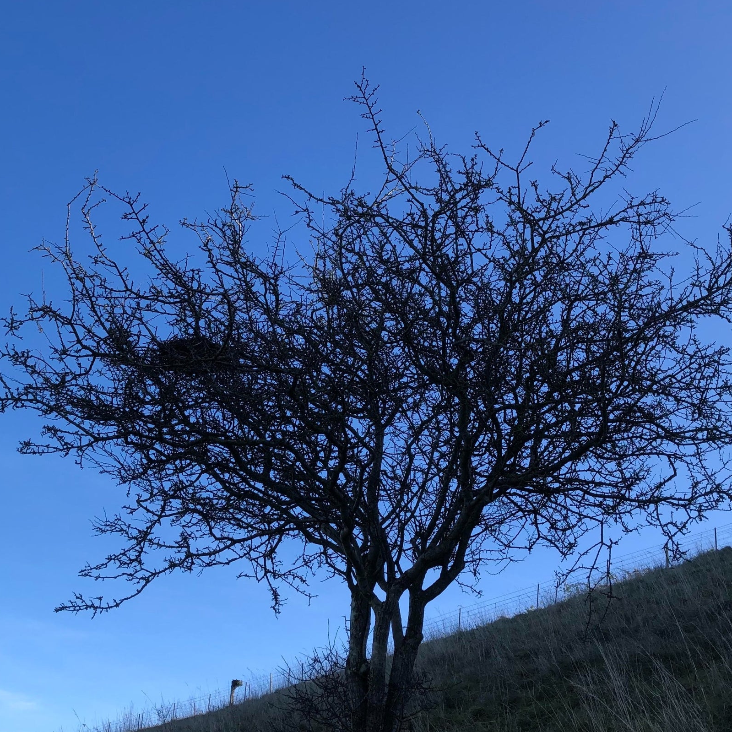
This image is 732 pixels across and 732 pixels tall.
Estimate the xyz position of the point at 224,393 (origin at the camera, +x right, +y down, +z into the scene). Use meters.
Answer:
(-1.01, 0.19, 5.33)

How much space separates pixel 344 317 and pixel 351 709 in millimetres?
2766

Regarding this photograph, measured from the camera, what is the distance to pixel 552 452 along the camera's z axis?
5795 millimetres

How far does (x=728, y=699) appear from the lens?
5.99m

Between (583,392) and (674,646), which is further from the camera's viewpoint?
(674,646)

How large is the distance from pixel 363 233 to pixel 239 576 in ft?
9.58

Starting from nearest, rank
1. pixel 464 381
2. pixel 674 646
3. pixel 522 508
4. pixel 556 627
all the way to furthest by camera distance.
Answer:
pixel 464 381 < pixel 522 508 < pixel 674 646 < pixel 556 627

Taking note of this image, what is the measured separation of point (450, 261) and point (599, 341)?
4.03 feet

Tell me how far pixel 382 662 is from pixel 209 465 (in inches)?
75.6

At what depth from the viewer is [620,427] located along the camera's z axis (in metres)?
5.60

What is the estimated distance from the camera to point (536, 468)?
5692mm

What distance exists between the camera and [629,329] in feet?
17.7

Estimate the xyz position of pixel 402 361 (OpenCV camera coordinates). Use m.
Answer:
(0.29, -0.04, 6.02)

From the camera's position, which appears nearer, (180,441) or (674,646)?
(180,441)

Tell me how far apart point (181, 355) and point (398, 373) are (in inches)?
65.6

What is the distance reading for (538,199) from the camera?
17.8 feet

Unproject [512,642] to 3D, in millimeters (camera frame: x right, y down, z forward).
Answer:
(2031, 3823, 10435)

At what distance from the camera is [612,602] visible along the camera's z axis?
1140 cm

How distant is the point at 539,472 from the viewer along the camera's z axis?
5560 mm

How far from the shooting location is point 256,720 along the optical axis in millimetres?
10395

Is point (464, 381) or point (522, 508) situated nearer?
point (464, 381)

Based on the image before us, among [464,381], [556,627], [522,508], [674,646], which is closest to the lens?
[464,381]

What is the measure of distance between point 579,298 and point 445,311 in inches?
38.7
